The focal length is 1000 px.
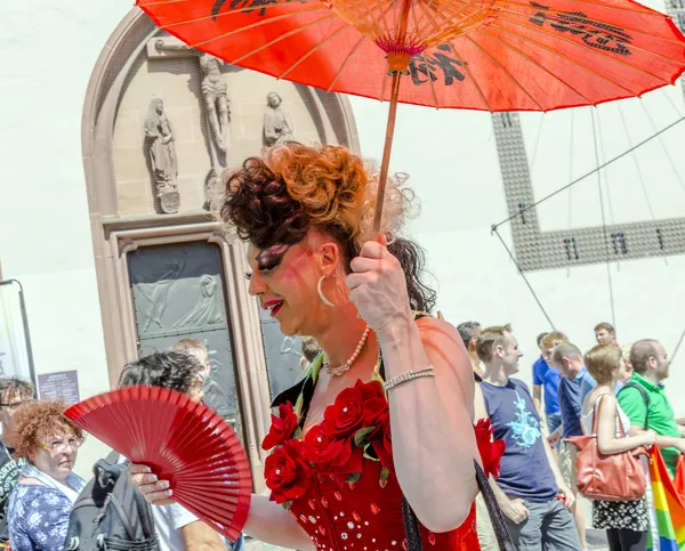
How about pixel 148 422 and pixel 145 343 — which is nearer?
pixel 148 422

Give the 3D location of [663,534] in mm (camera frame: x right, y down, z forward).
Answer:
(1787, 1441, 5543)

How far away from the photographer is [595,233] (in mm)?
11328

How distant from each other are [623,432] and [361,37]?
11.7 ft

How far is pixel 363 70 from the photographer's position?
2.78 metres

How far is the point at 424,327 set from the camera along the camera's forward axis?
1988 mm

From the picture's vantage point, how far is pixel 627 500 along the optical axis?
17.9ft

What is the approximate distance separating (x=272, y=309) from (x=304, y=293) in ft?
0.28

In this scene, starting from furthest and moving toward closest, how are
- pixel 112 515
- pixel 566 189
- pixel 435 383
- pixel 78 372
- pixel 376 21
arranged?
pixel 566 189 → pixel 78 372 → pixel 112 515 → pixel 376 21 → pixel 435 383

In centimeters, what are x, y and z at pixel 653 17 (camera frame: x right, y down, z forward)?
(78, -65, 250)

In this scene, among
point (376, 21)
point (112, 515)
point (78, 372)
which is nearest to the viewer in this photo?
point (376, 21)

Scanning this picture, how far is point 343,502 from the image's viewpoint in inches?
82.8

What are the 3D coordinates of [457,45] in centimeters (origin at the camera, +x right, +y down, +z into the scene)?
(30, -61, 265)

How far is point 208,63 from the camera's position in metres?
10.3

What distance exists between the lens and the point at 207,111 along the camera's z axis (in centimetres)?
1034

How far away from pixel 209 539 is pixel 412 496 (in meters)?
1.67

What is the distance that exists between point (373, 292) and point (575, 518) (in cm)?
595

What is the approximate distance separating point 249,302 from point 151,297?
100 centimetres

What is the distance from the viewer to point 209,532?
3.21 meters

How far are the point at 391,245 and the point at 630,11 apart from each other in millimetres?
864

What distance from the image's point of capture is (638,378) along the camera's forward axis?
19.7 ft

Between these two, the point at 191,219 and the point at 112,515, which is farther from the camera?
the point at 191,219

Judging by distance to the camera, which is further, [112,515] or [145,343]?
[145,343]
